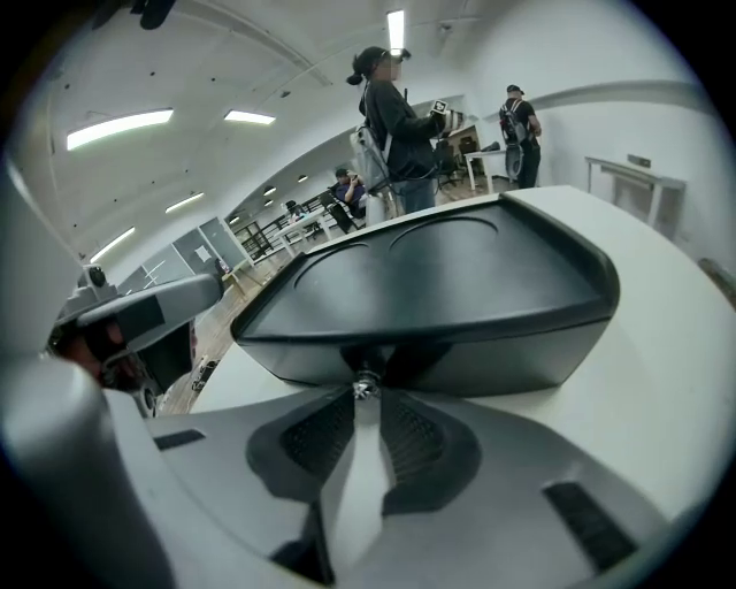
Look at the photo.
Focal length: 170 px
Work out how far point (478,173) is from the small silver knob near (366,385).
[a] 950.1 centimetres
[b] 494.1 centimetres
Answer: b
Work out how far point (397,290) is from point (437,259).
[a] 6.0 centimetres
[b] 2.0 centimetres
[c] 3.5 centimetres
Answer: c
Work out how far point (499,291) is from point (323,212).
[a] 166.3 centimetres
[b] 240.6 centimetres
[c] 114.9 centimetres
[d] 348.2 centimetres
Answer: b
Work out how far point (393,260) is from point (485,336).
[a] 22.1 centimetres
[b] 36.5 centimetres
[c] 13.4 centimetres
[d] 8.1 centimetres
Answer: d
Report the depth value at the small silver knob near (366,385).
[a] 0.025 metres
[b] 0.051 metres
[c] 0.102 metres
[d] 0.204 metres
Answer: c
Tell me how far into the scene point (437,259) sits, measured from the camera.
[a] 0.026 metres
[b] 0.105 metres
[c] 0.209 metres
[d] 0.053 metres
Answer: b
